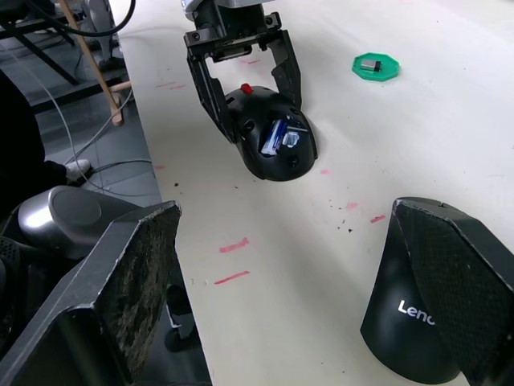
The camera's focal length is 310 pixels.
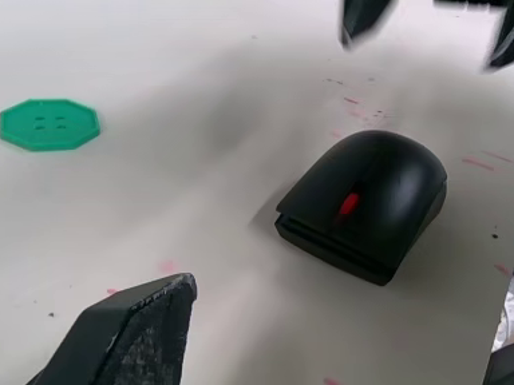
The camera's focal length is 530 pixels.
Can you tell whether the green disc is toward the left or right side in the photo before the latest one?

Right

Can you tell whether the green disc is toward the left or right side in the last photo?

Left

